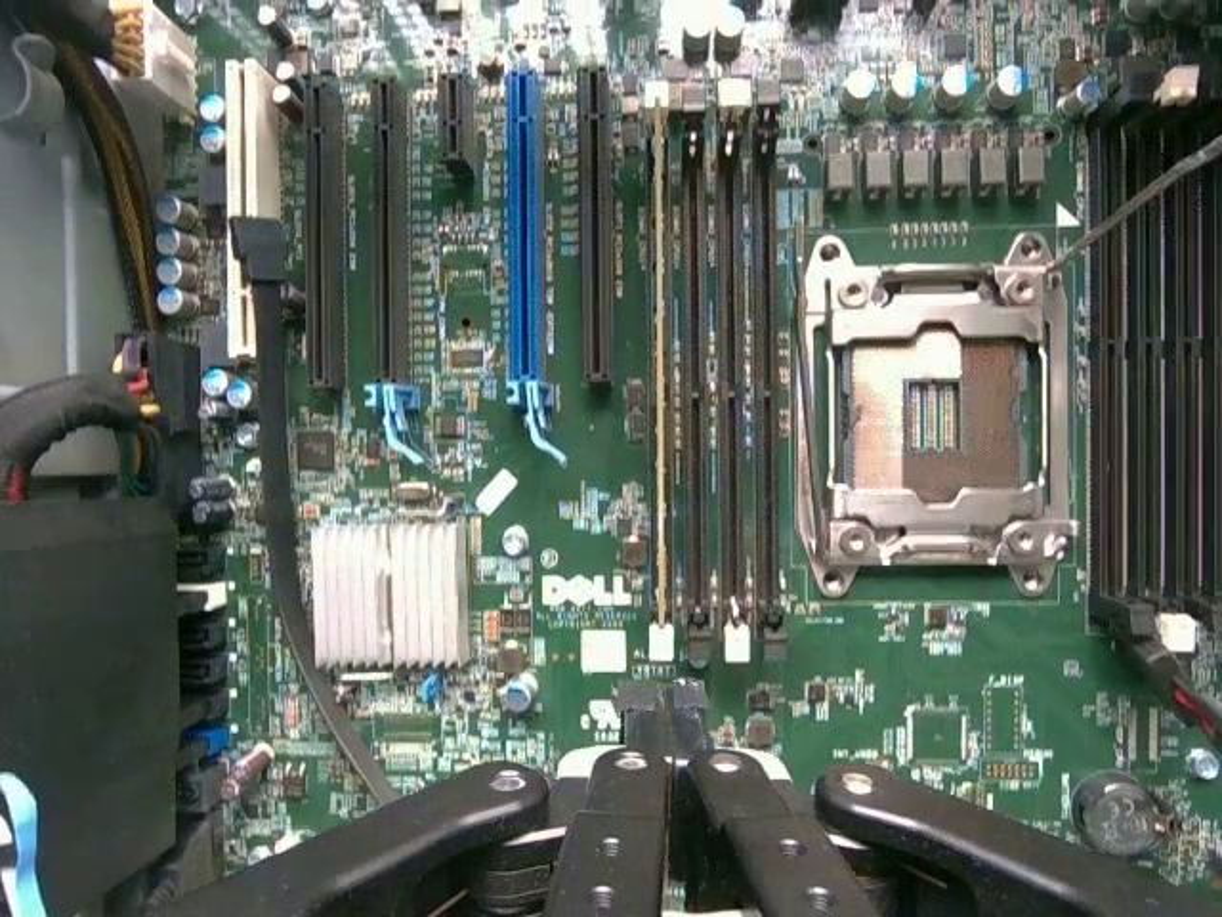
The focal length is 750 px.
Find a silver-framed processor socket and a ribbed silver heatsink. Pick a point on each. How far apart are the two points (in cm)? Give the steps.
Silver-framed processor socket: at (938, 411), depth ~ 21.3 cm
Ribbed silver heatsink: at (390, 593), depth ~ 22.2 cm
Difference across the image ~ 16.7 cm
Depth difference = 22.2 - 21.3 = 0.9 cm
Straight-line distance = sqrt(difference across the image**2 + depth difference**2) = sqrt(16.7**2 + 0.9**2) = 16.7 cm
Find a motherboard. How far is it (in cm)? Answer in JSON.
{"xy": [573, 533], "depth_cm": 22.4}
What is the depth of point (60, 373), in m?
0.20
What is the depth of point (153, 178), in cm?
22.7
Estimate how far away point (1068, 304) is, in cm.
21.2
